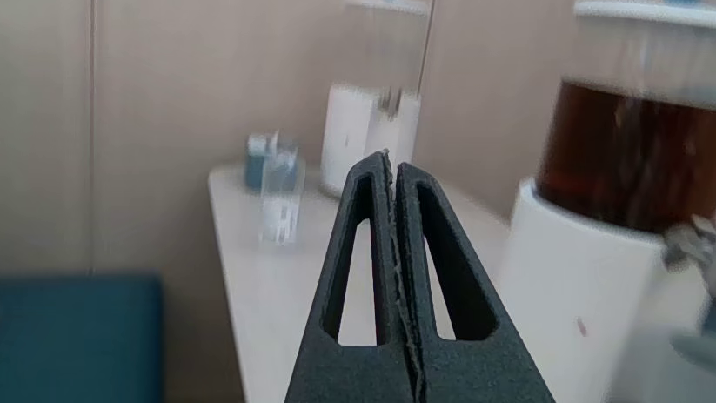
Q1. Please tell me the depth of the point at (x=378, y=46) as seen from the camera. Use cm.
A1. approx. 154.2 centimetres

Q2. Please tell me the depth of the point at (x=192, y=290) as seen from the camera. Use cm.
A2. approx. 161.5 centimetres

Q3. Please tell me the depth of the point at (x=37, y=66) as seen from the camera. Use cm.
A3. approx. 125.4 centimetres

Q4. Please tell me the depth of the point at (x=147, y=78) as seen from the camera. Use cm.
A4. approx. 135.6 centimetres

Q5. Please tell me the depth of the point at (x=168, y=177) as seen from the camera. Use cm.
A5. approx. 146.8 centimetres

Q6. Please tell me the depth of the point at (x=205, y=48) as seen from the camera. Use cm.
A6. approx. 138.0 centimetres

